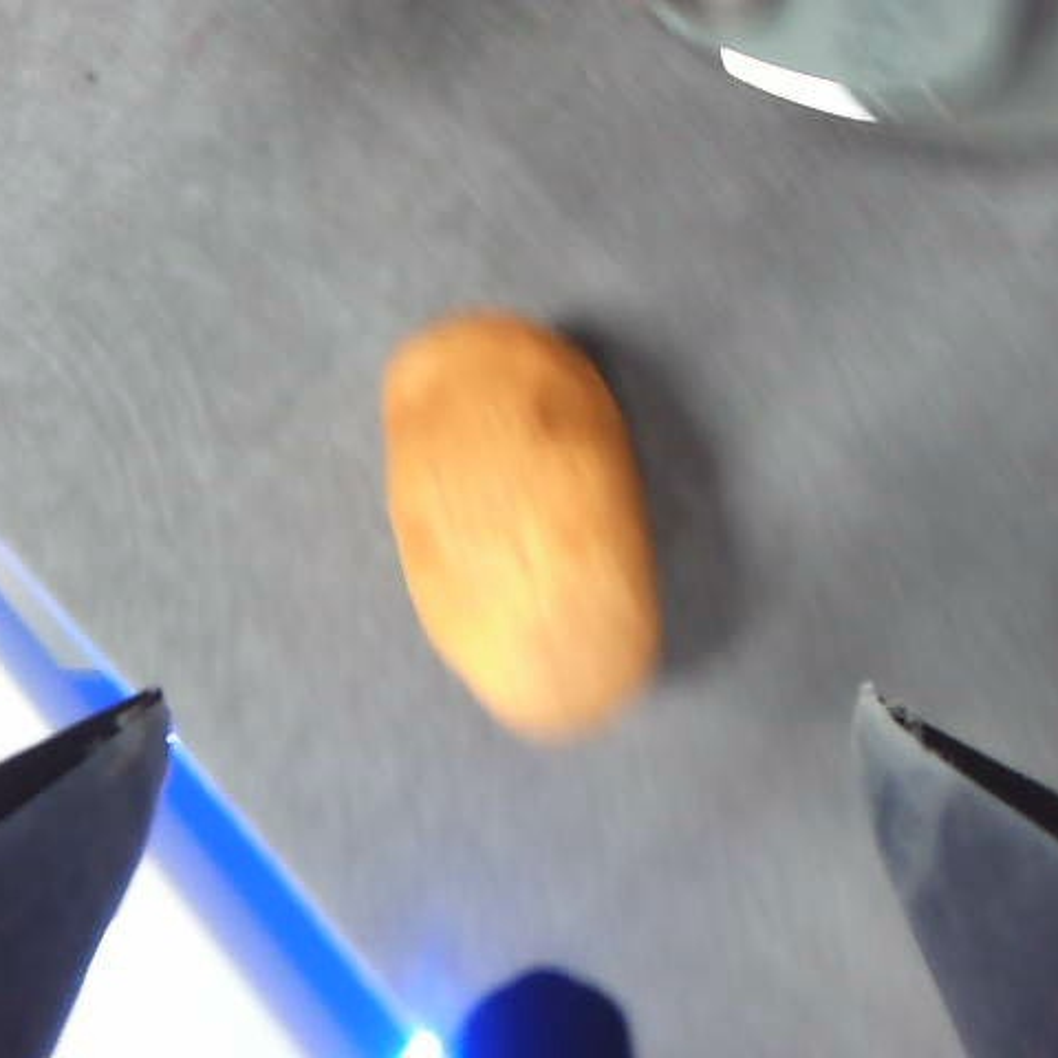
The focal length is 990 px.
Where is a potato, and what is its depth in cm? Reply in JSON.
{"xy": [521, 519], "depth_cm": 20.5}
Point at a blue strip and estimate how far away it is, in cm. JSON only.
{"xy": [221, 843], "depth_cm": 27.3}
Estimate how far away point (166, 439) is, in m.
0.28
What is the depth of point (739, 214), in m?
0.25
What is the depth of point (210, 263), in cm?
28.4
